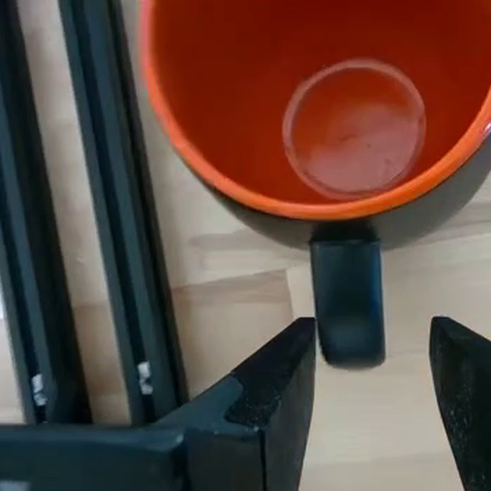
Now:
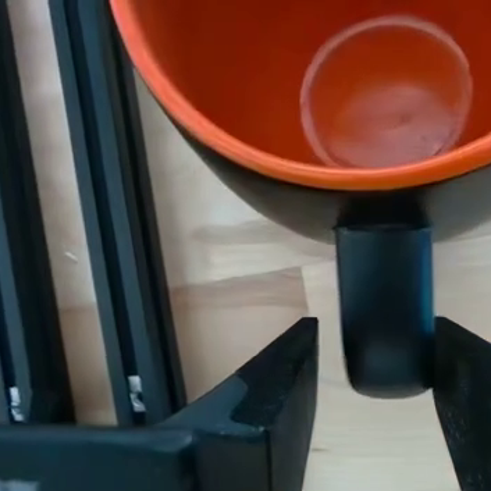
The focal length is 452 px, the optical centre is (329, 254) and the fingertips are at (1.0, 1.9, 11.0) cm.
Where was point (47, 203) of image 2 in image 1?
[62, 216]
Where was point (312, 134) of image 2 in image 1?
[294, 162]
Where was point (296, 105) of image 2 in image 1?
[280, 138]
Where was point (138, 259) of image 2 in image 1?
[144, 263]
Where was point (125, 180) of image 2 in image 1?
[133, 194]
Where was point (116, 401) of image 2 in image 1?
[127, 386]
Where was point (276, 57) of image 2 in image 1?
[261, 99]
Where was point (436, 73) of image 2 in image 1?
[394, 106]
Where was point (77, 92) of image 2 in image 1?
[91, 120]
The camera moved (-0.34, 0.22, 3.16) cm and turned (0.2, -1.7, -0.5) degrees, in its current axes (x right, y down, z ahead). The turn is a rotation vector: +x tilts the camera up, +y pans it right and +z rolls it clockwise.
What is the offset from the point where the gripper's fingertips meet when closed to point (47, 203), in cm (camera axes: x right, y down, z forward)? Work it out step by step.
Same point in image 1: (62, 216)
Lens distortion: small
Corrected for the turn = (62, 216) rotated by (-0.2, 1.7, 0.5) degrees = (80, 216)
Parallax in x = 80 - 47 = 33 px
Pixels from centre = 80 - 329 = -249 px
Depth = (focal length * move right - pixels from centre * move ahead) / parallax = (452 * (-0.34) - (-249) * 3.16) / 33 = (-153.68 - (-786.84)) / 33 = 633.16 / 33 = 19.2 cm
Right of the camera = (x - centre x) * depth / focal length = (47 - 329) * 19.2 / 452 = -12.0 cm
Down from the camera = (y - centre y) * depth / focal length = (203 - 254) * 19.2 / 452 = -2.2 cm
From the fingertips = (right, down, depth) - fingertips = (-12.0, -2.2, 19.2) - (1.0, 1.9, 11.0) = (-13.0, -4.1, 8.2) cm
Between the fingers? no
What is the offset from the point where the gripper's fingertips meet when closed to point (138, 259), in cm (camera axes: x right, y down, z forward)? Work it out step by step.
Same point in image 1: (144, 263)
Lens distortion: small
Corrected for the turn = (144, 263) rotated by (-0.2, 1.7, 0.5) degrees = (159, 263)
Parallax in x = 159 - 138 = 21 px
Pixels from centre = 159 - 329 = -170 px
Depth = (focal length * move right - pixels from centre * move ahead) / parallax = (452 * (-0.34) - (-170) * 3.16) / 21 = (-153.68 - (-537.2)) / 21 = 383.52 / 21 = 18.3 cm
Right of the camera = (x - centre x) * depth / focal length = (138 - 329) * 18.3 / 452 = -7.7 cm
Down from the camera = (y - centre y) * depth / focal length = (259 - 254) * 18.3 / 452 = 0.2 cm
From the fingertips = (right, down, depth) - fingertips = (-7.7, 0.2, 18.3) - (1.0, 1.9, 11.0) = (-8.7, -1.7, 7.3) cm
Between the fingers? no
